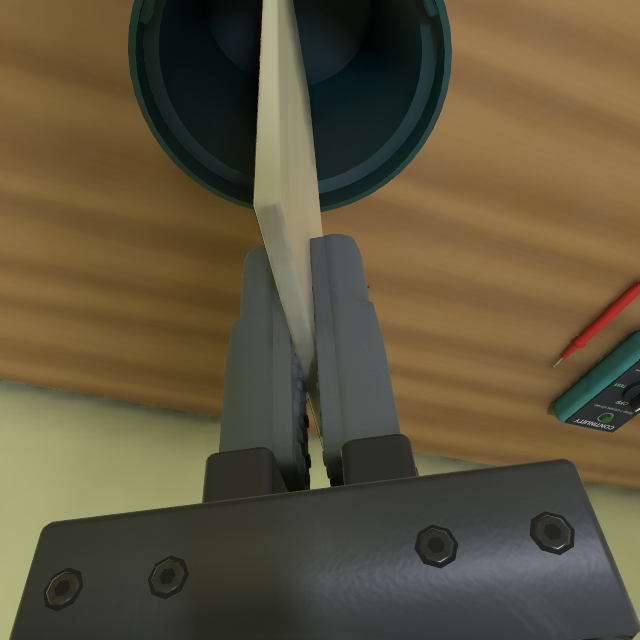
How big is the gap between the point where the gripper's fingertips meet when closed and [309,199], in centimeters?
3.0

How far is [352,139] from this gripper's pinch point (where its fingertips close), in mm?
137

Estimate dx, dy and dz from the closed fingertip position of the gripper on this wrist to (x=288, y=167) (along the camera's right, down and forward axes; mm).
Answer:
(-2, -15, -29)

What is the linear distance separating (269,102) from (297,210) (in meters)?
0.020

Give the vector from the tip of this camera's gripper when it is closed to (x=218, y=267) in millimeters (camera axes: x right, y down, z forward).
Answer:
(-72, -26, 281)

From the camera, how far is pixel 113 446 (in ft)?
1.662

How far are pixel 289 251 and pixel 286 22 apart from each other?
111mm

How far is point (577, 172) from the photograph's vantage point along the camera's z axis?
36.7 cm

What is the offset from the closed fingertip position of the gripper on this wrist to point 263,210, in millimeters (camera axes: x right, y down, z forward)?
(-5, -3, -49)

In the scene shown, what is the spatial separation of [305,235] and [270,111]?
0.028 meters

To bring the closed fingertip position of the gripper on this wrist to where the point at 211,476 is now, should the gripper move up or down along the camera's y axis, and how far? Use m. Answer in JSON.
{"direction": "down", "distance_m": 0.036}

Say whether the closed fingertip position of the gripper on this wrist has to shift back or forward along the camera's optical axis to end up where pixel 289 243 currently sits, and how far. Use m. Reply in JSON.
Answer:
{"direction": "back", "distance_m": 0.044}

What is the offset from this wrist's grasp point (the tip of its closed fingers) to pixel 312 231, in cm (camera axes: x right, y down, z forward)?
(0.2, -1.0, 1.4)

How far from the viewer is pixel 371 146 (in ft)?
0.773

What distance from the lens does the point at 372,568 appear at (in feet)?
0.205

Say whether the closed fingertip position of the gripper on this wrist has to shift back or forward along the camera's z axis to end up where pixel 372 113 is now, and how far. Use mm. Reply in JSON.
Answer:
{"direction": "forward", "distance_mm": 116}

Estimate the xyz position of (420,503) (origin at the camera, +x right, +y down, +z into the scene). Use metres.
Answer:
(0.012, 0.022, 0.067)

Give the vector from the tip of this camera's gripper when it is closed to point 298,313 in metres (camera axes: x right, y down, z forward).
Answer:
(0.000, 0.011, -0.034)

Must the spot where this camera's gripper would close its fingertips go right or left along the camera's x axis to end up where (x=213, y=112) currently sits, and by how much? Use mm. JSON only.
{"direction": "left", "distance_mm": 43}

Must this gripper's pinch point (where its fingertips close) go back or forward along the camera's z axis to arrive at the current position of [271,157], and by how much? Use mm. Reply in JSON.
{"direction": "back", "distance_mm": 42}
